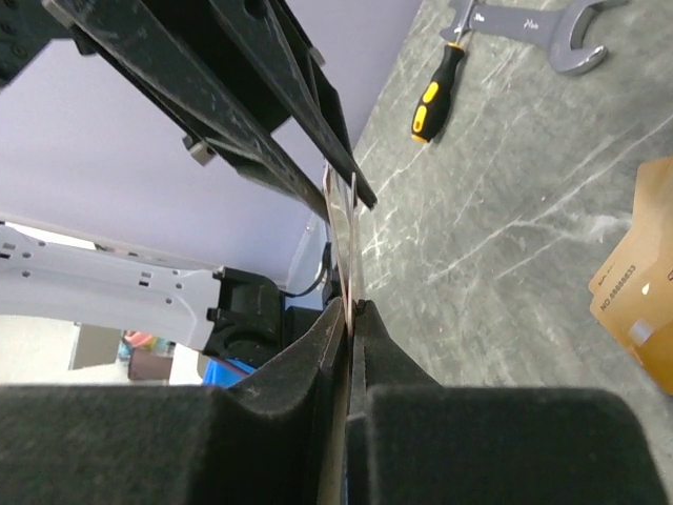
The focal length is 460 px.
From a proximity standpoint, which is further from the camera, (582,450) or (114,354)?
(114,354)

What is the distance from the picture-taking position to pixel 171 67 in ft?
0.538

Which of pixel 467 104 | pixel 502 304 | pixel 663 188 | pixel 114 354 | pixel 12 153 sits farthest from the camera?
pixel 114 354

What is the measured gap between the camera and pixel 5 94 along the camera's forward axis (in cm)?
58.9

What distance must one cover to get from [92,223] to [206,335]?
406 millimetres

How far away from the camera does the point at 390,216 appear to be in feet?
1.542

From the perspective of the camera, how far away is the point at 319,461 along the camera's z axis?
0.062 metres

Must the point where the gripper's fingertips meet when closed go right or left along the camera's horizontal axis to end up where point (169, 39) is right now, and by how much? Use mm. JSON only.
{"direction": "left", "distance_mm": 63}

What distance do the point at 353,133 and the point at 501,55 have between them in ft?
1.085

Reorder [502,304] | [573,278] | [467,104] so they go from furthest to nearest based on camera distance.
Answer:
[467,104] > [502,304] > [573,278]

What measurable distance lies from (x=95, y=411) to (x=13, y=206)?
0.802 metres

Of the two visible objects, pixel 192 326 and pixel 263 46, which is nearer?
pixel 263 46

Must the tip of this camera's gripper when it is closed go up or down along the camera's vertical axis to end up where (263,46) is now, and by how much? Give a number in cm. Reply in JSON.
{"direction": "up", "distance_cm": 9.2}

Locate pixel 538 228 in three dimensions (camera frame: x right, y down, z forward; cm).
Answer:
(11.8, -1.4, 25.8)

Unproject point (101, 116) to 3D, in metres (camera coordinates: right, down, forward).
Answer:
(-0.305, -0.178, 0.616)

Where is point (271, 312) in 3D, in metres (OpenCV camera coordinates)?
(-0.063, 0.060, 0.461)

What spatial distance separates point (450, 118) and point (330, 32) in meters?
0.245

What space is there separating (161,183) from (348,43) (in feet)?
1.122

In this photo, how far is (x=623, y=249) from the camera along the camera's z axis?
0.198 meters

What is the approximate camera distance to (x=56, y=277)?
1.296 feet

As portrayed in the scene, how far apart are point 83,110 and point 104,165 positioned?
81mm

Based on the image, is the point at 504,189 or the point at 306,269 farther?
the point at 306,269

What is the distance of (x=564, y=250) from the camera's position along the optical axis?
0.773 feet

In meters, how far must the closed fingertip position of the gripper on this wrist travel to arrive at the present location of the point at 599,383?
0.133

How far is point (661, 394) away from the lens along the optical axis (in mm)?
172

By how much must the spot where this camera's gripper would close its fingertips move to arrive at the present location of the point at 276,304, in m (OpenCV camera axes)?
(-0.067, 0.035, 0.327)

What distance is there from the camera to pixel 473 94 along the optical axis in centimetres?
35.8
